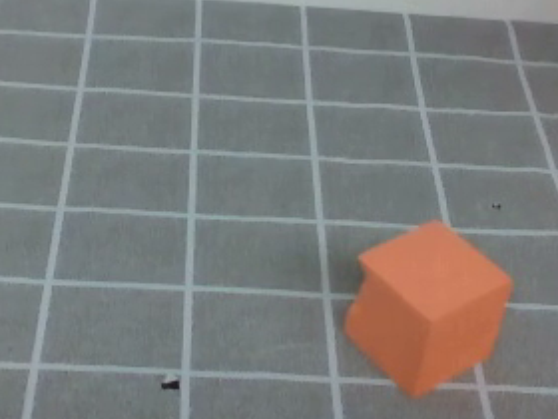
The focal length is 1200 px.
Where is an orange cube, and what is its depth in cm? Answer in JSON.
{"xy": [427, 316], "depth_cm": 37.4}
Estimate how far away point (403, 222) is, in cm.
46.6
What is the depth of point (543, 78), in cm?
55.3
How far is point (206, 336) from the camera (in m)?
0.41
